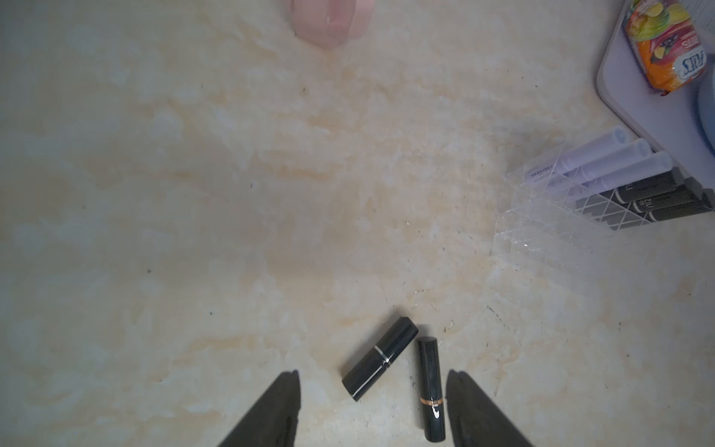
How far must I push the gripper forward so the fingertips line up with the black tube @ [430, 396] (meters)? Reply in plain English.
The remaining forward travel before the fingers are even with the black tube @ [430, 396] is 0.070 meters.
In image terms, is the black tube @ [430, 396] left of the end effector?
Nope.
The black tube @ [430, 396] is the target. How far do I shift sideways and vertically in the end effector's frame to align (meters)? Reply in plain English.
The sideways and vertical offset from the gripper's axis to the black tube @ [430, 396] is 0.054 meters to the right and 0.120 meters down.
